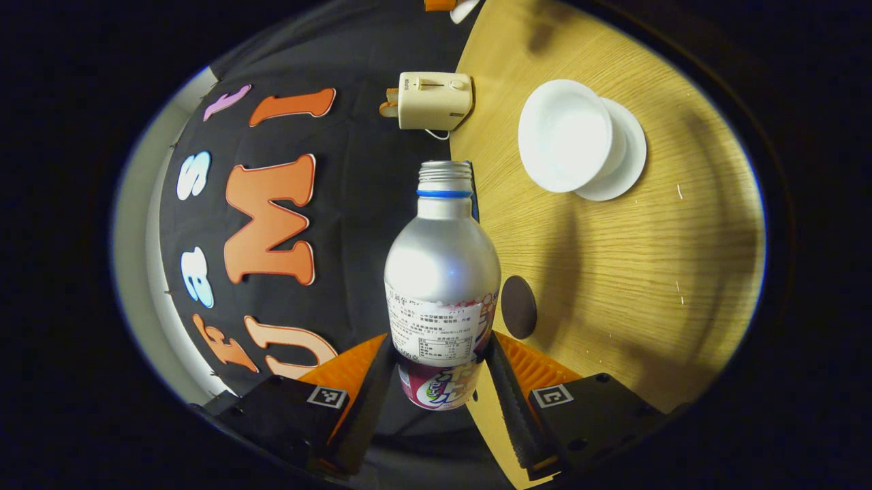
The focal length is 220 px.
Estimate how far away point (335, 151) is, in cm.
47.3
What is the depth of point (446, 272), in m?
0.090
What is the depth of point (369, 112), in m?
0.484
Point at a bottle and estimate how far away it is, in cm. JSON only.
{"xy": [443, 263], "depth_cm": 9.1}
